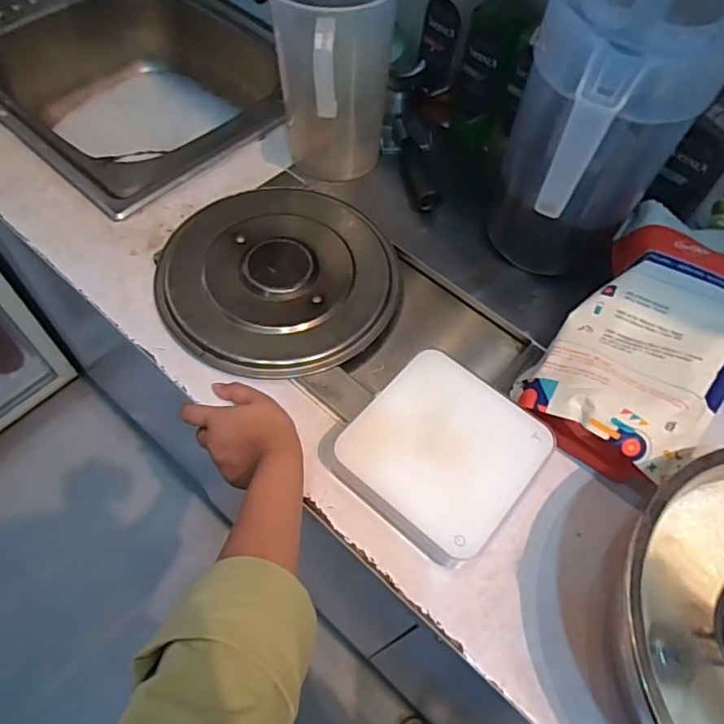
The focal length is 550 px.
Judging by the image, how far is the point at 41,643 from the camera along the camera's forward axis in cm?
134.9

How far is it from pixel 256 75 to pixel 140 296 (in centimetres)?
56.8

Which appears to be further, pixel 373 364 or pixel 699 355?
pixel 373 364

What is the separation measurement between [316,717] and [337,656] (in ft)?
0.418

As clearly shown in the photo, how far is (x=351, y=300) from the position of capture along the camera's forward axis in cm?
61.7

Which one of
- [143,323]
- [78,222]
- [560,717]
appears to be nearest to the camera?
[560,717]

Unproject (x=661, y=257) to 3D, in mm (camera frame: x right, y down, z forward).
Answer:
(302, -105, 554)

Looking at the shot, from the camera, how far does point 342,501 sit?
1.665ft

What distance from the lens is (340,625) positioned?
116.6 cm

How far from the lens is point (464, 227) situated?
68.7 cm

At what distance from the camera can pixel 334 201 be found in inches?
27.34

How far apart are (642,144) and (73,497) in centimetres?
147.7

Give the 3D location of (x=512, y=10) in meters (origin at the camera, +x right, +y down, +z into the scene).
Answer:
(0.178, -0.414, 0.650)

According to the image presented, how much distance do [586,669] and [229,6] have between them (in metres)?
1.041

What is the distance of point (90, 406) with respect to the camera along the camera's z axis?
1.527m

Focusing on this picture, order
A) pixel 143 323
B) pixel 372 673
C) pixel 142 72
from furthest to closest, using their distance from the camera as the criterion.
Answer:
pixel 372 673, pixel 142 72, pixel 143 323

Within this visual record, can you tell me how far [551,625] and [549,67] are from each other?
0.482 meters

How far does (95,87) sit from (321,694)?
129.5cm

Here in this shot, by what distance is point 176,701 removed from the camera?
261 millimetres

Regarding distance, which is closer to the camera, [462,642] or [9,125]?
[462,642]

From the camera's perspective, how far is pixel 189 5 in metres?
0.928

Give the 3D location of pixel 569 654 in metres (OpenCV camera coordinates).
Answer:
(0.172, 0.242, 0.455)

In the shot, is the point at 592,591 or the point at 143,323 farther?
the point at 143,323
